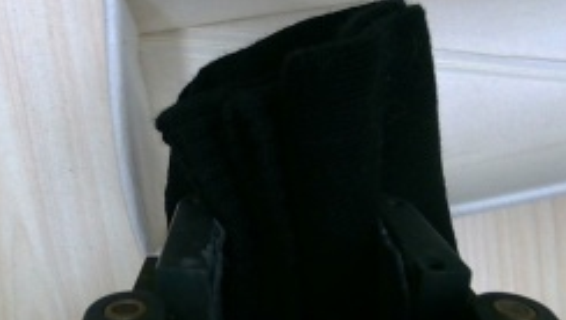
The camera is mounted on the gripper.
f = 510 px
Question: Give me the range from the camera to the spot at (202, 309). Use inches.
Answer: 2.9 in.

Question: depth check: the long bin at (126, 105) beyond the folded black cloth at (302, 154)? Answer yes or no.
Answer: Yes.

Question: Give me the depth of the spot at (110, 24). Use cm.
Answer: 15.6 cm.

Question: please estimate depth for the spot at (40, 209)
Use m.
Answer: 0.251 m.

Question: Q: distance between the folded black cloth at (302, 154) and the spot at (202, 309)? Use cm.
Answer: 3.0 cm.

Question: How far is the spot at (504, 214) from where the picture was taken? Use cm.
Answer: 30.5 cm.

